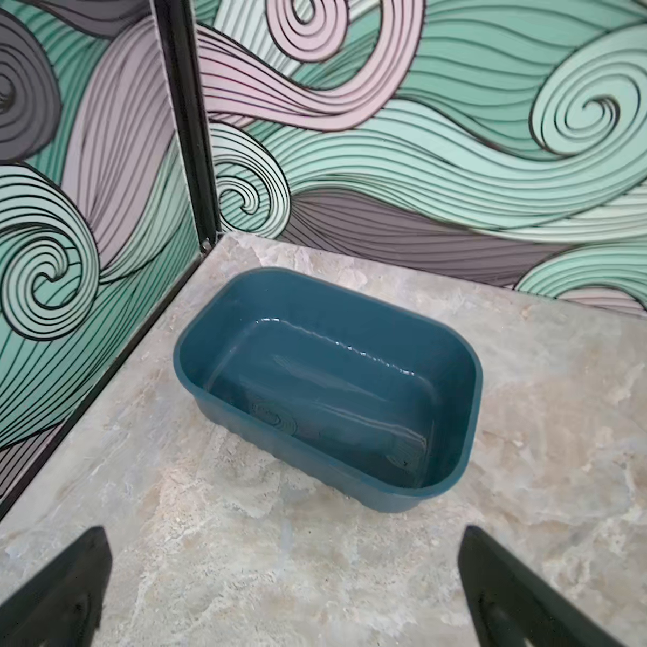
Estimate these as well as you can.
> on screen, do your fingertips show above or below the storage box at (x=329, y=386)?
The fingertips appear below the storage box at (x=329, y=386) in the 2D image.
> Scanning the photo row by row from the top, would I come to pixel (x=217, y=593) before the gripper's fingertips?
No.
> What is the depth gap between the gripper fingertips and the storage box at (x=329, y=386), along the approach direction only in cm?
In the pointing direction, the distance still to close between the jaws and the storage box is 23.5 centimetres.
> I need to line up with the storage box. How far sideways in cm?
Relative to the jaws, the side-to-side position of the storage box is 4.4 centimetres right.
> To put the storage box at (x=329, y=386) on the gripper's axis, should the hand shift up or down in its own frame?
To aim directly at the storage box at (x=329, y=386), the end effector must shift, in its own frame, down.
